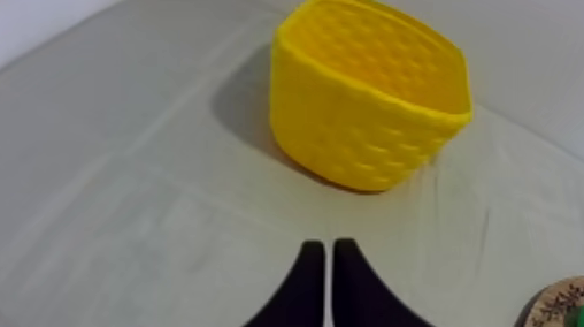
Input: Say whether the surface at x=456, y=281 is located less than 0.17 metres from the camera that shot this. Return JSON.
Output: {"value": false}
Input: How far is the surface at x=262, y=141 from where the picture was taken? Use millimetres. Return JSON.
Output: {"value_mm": 452}
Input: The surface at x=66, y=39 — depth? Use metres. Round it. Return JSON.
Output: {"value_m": 0.51}
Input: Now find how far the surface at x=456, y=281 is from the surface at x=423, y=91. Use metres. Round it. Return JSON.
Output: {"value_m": 0.24}
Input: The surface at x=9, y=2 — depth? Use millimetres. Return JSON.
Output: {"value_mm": 402}
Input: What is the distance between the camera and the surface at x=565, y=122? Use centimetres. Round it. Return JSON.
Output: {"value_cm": 63}
